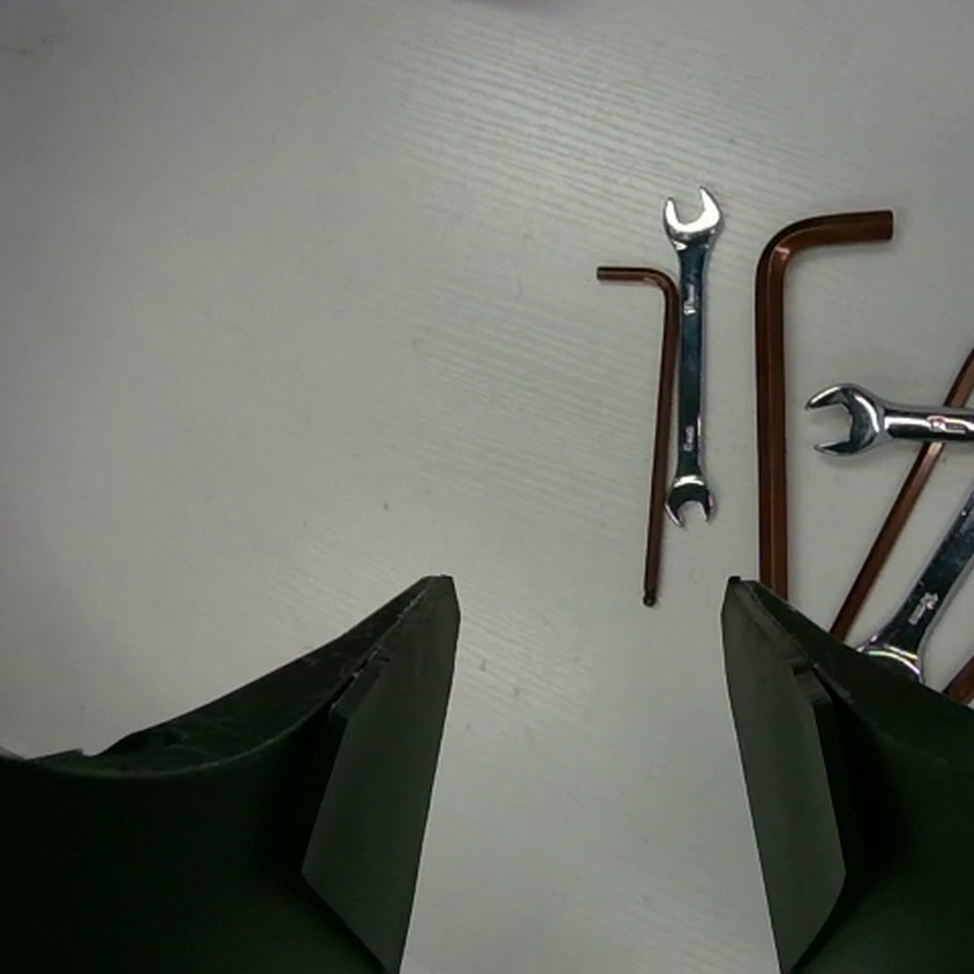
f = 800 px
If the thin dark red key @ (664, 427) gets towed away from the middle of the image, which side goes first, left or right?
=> right
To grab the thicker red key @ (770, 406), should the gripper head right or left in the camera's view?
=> right
